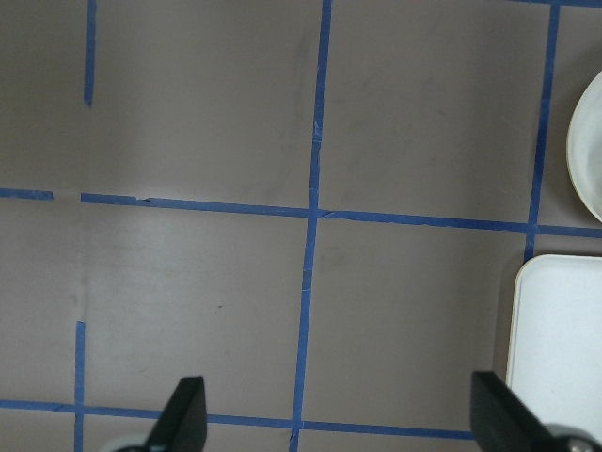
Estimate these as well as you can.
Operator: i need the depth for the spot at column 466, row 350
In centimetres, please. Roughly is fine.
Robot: 49
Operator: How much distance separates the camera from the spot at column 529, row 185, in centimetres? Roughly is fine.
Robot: 47
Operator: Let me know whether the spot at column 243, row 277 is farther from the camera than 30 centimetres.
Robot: Yep.
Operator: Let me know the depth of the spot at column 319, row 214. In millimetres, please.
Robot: 473
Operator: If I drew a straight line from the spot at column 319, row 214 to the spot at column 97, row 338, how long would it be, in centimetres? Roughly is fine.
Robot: 28
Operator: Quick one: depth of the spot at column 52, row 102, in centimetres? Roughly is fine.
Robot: 46
